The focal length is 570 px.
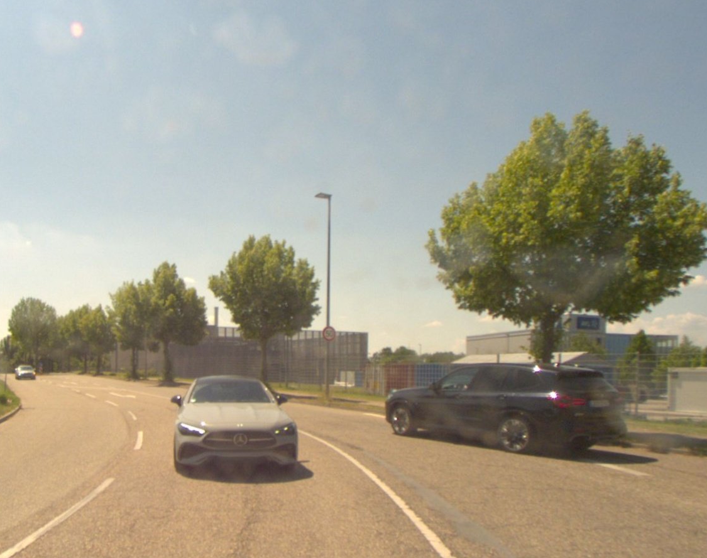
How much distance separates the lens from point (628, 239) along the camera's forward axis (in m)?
14.9

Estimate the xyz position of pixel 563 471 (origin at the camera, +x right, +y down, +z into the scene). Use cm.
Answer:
(327, 323, 1041)

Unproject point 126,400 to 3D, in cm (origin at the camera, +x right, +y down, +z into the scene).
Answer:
(-1042, 539, 2437)

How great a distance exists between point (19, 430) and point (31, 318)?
218 feet

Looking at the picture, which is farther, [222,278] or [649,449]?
[222,278]

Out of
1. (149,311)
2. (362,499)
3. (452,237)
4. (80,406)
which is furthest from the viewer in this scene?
(149,311)

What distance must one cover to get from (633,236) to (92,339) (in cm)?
6058

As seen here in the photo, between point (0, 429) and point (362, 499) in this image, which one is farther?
point (0, 429)

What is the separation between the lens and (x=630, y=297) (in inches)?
540

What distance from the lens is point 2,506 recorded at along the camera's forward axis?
5819 mm

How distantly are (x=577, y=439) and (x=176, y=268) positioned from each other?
3587 centimetres

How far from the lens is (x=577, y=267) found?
15.3 m

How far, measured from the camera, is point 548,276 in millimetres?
15197

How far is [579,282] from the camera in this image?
1502 cm

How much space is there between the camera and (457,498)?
25.1ft

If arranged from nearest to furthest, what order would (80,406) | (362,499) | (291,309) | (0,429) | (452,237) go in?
(362,499)
(0,429)
(452,237)
(80,406)
(291,309)

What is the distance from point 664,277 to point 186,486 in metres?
10.8

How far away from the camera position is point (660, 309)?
13.8 meters

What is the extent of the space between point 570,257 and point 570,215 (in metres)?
1.20

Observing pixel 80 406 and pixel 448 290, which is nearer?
pixel 448 290

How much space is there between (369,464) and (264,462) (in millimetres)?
2758

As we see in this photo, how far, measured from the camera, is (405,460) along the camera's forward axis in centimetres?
1061

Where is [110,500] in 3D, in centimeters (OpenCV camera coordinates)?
(-303, 277, 645)
